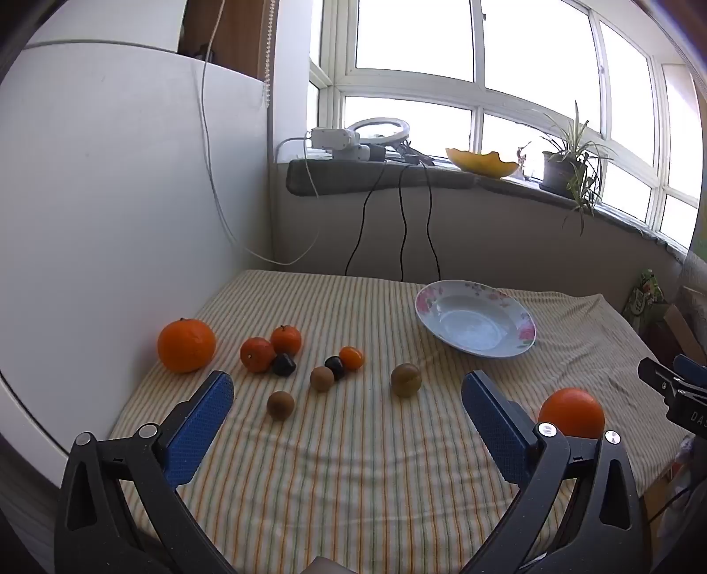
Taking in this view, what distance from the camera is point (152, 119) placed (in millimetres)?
206

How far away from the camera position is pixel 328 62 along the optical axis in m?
0.919

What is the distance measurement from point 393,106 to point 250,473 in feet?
4.616

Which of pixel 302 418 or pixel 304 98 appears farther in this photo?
pixel 304 98

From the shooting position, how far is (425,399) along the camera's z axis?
9.96 inches

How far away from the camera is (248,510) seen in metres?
0.147

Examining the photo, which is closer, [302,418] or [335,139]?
[302,418]

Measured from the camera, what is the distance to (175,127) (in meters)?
0.250

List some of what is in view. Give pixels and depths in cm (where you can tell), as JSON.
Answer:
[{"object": "table", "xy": [354, 464], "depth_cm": 19.2}, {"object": "pot", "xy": [570, 165]}, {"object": "yellow wavy bowl", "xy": [482, 163], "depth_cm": 49.6}]

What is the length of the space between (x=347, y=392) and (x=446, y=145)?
1289mm

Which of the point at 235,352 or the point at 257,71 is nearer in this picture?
the point at 235,352

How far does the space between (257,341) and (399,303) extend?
223 millimetres

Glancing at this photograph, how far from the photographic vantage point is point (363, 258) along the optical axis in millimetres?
616

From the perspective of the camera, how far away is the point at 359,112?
43.56 inches

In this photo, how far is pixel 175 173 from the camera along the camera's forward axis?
0.916 ft

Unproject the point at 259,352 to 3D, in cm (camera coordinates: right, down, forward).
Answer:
(-9.4, 6.2, 27.5)

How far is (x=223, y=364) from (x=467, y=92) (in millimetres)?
1403

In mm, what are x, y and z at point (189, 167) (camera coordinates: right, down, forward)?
(-222, -178, 304)
